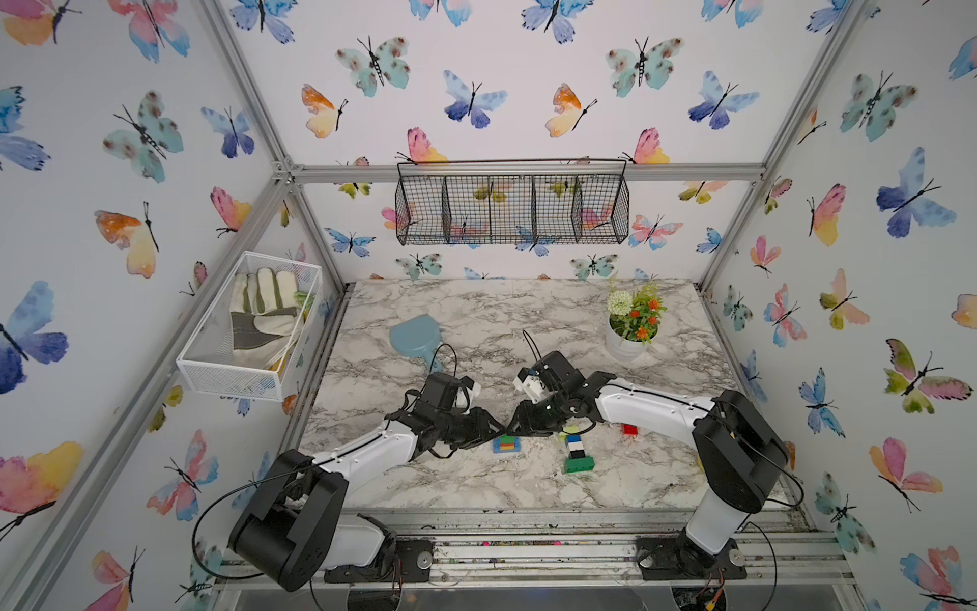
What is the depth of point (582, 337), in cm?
111.0
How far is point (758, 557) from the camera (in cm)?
76.5
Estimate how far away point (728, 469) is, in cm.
46.2
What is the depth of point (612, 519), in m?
0.825
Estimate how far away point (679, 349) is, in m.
1.085
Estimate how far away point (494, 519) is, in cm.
82.5
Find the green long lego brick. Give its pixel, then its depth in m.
(572, 466), 0.858 m
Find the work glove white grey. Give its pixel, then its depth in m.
(264, 304), 0.786 m
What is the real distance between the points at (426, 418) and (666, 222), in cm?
85.9
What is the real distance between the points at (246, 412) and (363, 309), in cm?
43.8
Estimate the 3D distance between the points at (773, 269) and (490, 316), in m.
0.756
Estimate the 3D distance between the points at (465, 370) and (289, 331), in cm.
44.4
